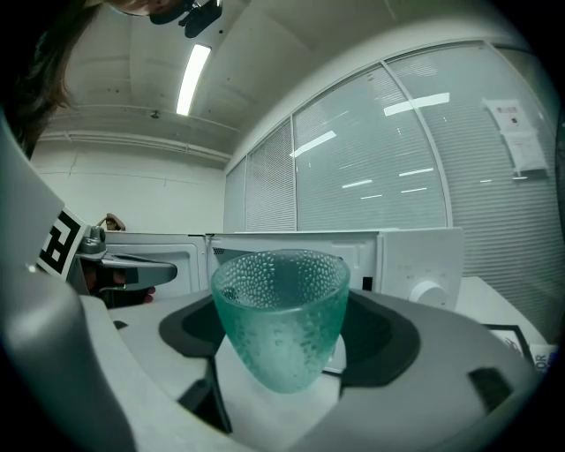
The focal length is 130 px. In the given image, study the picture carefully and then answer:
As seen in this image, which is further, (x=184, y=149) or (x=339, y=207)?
(x=184, y=149)

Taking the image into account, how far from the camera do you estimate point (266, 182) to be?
161.7 centimetres

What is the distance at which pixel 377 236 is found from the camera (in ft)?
0.45

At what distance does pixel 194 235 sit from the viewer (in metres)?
0.26

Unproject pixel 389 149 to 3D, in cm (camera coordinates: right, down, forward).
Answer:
(66.3, -46.3, 62.8)

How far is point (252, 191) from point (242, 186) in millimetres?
416

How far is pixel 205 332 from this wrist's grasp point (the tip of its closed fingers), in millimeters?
63

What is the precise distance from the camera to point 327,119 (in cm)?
95.7

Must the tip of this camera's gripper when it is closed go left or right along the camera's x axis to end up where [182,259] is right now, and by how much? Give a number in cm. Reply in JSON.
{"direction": "left", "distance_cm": 21.1}

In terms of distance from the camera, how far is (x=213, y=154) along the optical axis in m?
2.50

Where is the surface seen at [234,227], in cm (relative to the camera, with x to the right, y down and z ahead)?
(-87.5, 5.4, 233.5)

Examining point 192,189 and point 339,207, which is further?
point 192,189

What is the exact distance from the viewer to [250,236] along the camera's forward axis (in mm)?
234

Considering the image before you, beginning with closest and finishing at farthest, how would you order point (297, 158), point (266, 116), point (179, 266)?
point (179, 266) < point (297, 158) < point (266, 116)

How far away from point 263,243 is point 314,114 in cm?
143.4

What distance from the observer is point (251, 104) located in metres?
2.08

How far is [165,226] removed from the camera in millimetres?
2151

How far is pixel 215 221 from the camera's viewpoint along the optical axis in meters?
2.82

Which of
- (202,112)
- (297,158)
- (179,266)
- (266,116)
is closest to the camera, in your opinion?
(179,266)

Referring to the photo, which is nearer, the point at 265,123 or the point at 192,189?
the point at 265,123

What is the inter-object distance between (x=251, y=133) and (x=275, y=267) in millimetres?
2616

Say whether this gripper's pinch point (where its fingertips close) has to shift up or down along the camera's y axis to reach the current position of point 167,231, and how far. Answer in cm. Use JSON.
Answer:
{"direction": "down", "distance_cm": 9.5}

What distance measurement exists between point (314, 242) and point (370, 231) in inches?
2.86

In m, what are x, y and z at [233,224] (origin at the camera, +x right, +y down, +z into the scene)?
(-0.900, 0.006, 2.358)

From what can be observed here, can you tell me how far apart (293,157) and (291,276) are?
1.38m

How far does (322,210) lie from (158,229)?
116.11 inches

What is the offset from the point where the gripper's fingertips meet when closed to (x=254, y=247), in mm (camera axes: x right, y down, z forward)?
(-42, -12, 123)
